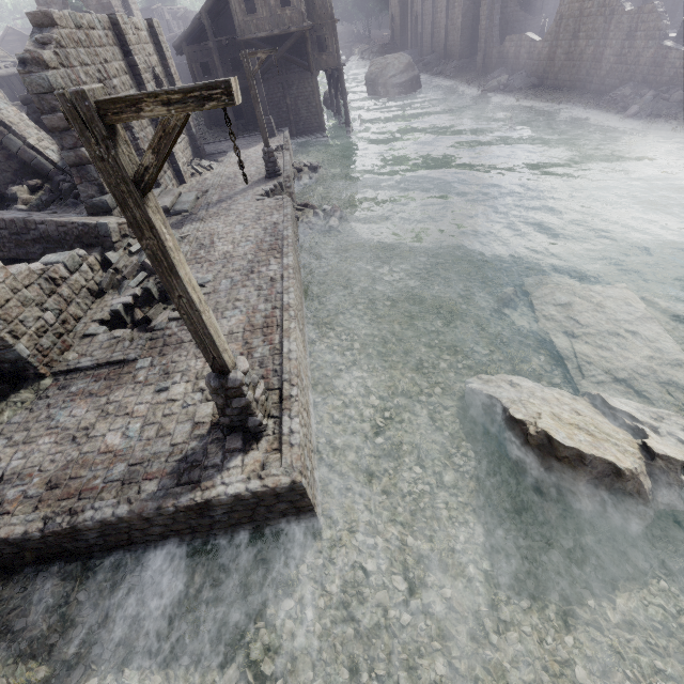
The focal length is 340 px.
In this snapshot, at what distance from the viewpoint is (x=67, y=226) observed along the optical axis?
10.6 metres

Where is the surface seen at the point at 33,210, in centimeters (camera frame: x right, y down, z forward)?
(-1411, -604, 1565)

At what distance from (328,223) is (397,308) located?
6.86 m

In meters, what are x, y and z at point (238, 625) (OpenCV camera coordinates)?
(-1.57, 4.31, 5.20)

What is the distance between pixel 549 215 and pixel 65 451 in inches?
717

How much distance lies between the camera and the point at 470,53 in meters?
40.5

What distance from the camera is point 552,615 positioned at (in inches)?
201

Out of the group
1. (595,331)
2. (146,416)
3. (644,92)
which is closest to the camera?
(146,416)

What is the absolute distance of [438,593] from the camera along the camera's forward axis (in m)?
5.41

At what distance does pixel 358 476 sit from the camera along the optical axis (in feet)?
22.6

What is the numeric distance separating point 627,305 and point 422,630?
372 inches

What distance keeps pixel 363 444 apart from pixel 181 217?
41.4ft

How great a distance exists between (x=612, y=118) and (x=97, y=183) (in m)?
29.1

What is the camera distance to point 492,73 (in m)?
35.0

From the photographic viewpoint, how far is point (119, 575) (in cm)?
567

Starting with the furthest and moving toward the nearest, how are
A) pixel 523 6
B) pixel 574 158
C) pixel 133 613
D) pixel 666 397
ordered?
pixel 523 6, pixel 574 158, pixel 666 397, pixel 133 613

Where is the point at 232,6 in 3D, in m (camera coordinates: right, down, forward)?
(-7.28, -22.26, 22.72)

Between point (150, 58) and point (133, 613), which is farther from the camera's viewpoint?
point (150, 58)

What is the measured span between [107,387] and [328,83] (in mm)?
37911

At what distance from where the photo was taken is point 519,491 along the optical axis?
21.3ft

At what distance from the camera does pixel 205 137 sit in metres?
28.7

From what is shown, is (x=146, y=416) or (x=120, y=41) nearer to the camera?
(x=146, y=416)

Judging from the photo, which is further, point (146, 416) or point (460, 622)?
point (146, 416)
